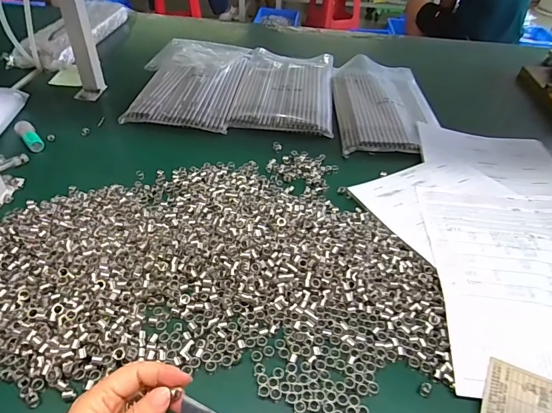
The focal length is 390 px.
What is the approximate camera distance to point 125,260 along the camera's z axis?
1.415 feet

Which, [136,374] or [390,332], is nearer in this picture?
[136,374]

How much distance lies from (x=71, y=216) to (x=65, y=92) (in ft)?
1.378

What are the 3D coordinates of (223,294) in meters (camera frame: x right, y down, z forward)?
(-0.055, 0.093, 0.417)

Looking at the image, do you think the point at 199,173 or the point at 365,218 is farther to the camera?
the point at 199,173

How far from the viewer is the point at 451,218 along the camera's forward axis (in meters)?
0.512

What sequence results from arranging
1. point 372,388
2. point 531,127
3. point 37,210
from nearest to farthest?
point 372,388
point 37,210
point 531,127

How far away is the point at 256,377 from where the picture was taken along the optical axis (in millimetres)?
360

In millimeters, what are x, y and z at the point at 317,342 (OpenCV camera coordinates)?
(41, 133, 386)

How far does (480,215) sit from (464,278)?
125mm

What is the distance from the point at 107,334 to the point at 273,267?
17.9 centimetres

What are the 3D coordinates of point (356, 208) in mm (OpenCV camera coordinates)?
(110, 3, 539)

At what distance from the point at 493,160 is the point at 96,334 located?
0.626 metres

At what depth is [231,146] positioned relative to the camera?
0.655 m

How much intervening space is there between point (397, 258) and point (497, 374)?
5.89 inches

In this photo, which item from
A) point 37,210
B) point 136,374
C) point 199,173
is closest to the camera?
point 136,374

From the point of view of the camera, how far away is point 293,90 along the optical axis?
2.549 feet

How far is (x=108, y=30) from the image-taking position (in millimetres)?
998

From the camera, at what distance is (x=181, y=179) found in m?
0.568

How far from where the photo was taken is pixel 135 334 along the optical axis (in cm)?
38.1

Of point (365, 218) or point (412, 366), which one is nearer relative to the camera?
point (412, 366)

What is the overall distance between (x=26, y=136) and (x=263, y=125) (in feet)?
1.229

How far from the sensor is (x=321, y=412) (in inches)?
13.39
